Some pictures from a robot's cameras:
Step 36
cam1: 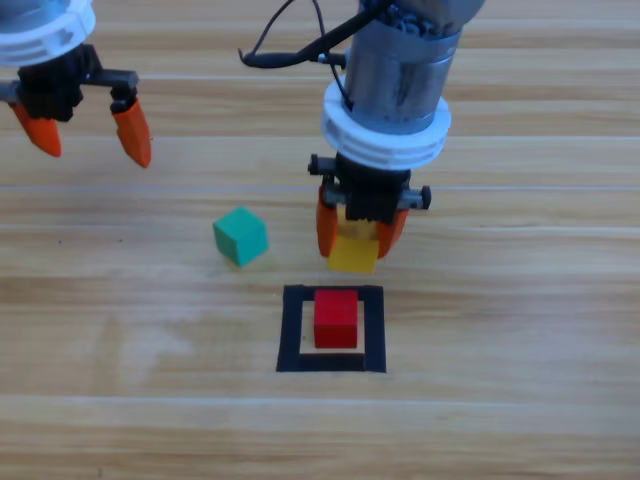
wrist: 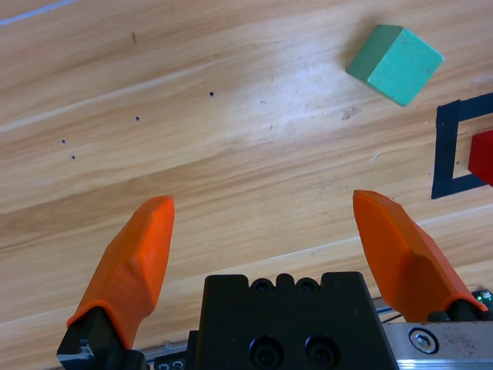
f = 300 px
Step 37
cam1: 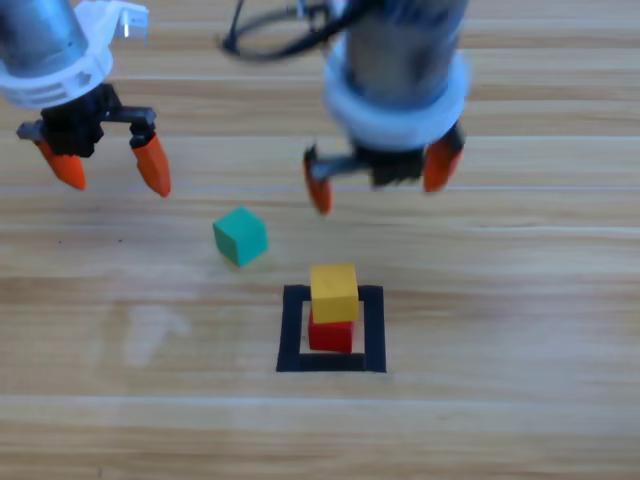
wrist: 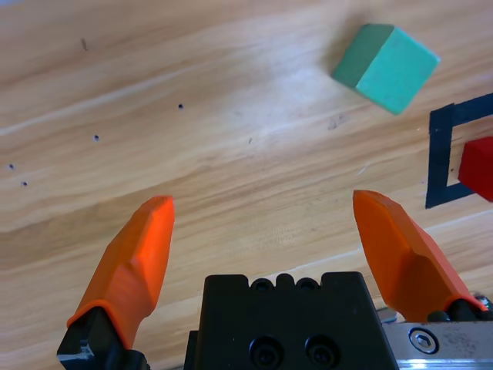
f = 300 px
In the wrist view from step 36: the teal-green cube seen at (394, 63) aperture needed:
2.2 inches
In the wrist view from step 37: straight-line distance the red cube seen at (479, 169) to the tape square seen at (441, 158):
1.2 inches
